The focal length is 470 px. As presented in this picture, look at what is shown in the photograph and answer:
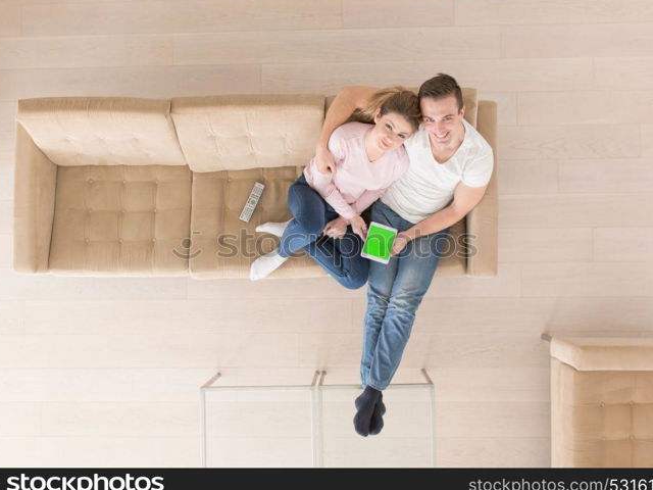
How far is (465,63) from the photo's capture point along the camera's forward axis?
255cm

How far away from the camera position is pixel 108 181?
2.27 metres

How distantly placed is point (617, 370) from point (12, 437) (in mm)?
3121

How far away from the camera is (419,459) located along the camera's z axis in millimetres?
2202

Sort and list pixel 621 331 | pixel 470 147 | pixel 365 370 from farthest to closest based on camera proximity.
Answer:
pixel 621 331 → pixel 365 370 → pixel 470 147

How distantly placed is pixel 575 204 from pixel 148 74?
2.44 metres

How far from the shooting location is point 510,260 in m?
2.54

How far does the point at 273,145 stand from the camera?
209 centimetres

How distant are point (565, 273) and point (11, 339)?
120 inches

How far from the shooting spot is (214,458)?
2.31 meters

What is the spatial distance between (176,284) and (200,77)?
1144 millimetres

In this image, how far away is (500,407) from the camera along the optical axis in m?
2.55

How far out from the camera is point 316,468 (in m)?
2.18

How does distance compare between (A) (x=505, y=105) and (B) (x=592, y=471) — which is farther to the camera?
(A) (x=505, y=105)

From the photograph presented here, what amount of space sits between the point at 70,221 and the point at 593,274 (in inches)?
106

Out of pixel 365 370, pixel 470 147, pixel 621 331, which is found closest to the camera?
pixel 470 147

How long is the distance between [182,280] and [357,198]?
114 cm

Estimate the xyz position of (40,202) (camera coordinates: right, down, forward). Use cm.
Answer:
(-131, -19, 214)

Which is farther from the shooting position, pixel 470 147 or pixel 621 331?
pixel 621 331

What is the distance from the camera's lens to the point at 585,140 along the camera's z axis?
100 inches

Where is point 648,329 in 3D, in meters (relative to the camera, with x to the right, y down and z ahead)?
(1.73, 0.45, 2.52)

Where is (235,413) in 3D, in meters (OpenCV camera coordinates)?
(-0.48, 0.88, 2.45)
